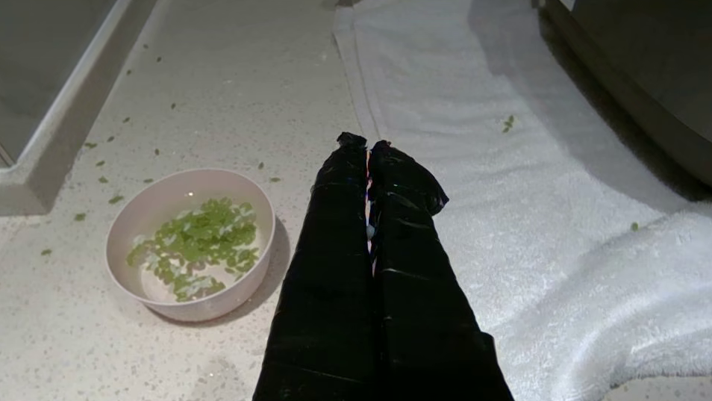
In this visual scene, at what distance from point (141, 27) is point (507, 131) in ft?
1.558

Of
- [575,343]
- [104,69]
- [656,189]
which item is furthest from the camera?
[104,69]

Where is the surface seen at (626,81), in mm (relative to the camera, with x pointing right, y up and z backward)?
(214, 95, -402)

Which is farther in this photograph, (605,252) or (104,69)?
(104,69)

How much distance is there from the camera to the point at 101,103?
0.509 meters

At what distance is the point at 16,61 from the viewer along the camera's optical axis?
397 mm

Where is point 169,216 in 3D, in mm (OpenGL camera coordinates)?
(-148, -13, -376)

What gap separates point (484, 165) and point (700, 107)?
0.151m

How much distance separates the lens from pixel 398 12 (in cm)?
59.3

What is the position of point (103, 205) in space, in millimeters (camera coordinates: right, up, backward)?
(-224, -5, -416)

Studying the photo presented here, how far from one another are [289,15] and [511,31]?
0.273m

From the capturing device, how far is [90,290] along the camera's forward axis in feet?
1.179

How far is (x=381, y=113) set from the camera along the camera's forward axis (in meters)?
0.485

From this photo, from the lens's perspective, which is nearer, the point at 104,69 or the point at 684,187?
the point at 684,187

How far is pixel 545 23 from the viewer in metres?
0.564

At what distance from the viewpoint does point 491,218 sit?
1.280 ft

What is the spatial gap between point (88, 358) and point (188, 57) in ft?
1.222

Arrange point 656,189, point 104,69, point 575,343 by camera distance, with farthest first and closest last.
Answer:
point 104,69, point 656,189, point 575,343

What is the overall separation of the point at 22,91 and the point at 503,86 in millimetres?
450

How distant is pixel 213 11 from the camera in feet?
2.106

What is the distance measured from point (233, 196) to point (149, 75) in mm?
262

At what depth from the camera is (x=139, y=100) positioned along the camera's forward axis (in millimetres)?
517
